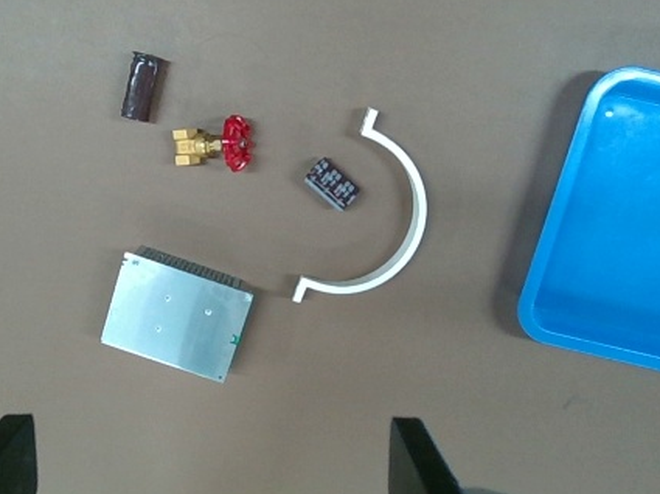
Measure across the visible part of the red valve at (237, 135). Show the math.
Real size ≈ 5.1 cm
Endpoints: (237, 115), (237, 171)
Size in the image = 171 - 115 = 56 px
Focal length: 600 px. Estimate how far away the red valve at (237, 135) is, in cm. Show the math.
Distance from the camera = focal length · real size / size in the image = 600 · 5.1 / 56 = 54.6 cm
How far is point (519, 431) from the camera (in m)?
0.627
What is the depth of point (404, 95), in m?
0.568
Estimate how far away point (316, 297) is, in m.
0.612
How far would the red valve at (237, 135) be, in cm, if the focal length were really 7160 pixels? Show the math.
Distance from the camera = focal length · real size / size in the image = 7160 · 5.1 / 56 = 652.1 cm
